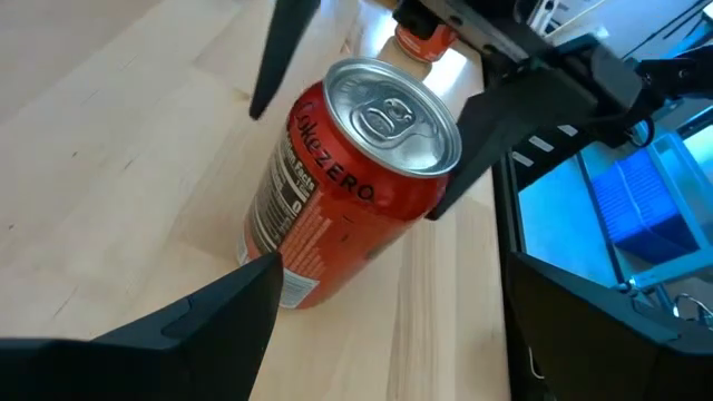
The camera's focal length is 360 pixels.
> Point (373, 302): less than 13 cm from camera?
no
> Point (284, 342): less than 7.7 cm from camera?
no
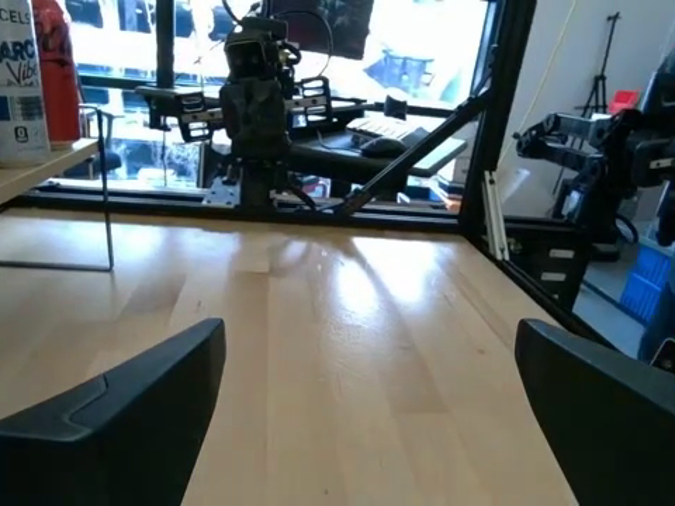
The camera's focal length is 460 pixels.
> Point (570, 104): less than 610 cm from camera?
yes
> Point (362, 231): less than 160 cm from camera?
yes
